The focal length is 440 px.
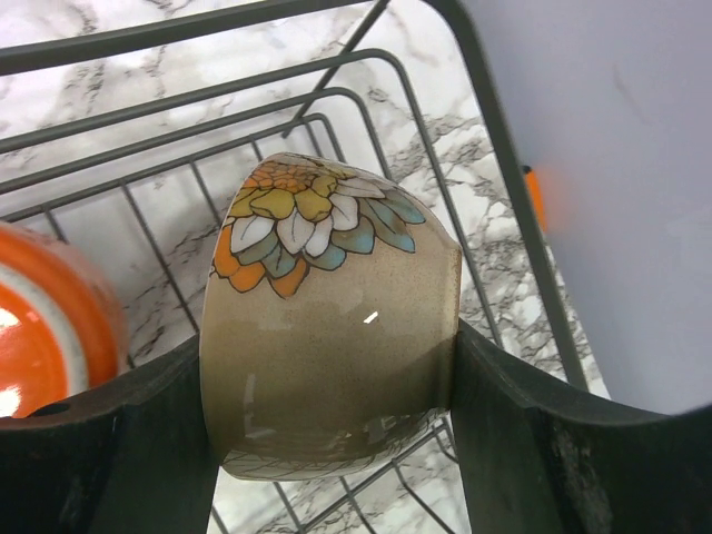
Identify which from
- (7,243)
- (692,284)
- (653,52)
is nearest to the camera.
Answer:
(7,243)

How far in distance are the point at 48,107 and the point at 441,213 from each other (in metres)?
0.218

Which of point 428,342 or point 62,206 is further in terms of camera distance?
point 62,206

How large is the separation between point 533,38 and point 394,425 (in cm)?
28.0

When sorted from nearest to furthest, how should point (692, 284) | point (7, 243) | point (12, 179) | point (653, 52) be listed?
point (7, 243) → point (12, 179) → point (653, 52) → point (692, 284)

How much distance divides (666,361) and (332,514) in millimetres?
280

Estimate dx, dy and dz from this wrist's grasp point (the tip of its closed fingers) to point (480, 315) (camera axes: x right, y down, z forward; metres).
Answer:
(0.091, 0.013, 0.157)

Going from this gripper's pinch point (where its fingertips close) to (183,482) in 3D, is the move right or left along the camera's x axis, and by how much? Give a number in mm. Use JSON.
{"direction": "left", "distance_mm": 31}

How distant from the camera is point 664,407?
1.196 feet

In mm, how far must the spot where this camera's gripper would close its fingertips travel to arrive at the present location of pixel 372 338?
41

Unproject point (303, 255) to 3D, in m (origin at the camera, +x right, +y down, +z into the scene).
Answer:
(-0.014, -0.004, 0.110)

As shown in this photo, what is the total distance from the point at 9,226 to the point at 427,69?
0.252 metres

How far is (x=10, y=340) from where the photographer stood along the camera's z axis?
95mm

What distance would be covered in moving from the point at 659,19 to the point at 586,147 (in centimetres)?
8.4

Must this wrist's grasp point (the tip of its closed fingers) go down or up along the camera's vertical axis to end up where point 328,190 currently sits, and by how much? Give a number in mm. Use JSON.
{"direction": "up", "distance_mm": 42}

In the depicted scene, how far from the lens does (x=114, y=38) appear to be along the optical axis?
0.101 meters

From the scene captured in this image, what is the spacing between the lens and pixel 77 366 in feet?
0.335

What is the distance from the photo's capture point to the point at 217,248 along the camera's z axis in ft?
0.358

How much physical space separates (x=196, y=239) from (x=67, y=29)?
10.7 cm

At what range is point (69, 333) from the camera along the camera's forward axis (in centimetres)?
10.2

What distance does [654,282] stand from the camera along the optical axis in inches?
12.22

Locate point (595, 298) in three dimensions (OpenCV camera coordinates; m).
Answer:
(0.195, 0.024, 0.357)

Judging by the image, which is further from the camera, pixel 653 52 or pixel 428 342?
pixel 653 52

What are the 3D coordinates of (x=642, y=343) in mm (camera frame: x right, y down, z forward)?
(227, 59, 346)

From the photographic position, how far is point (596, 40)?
0.844ft

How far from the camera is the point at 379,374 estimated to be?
110 mm
